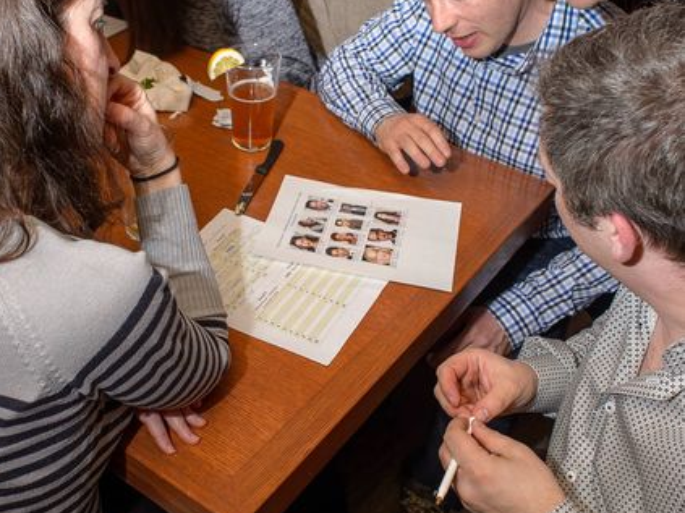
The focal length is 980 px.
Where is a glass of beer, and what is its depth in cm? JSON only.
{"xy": [253, 101], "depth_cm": 133.8}
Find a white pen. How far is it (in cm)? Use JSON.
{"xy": [449, 473], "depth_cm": 104.4}
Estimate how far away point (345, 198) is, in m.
1.293
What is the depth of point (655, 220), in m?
0.902
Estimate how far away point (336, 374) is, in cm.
105.9
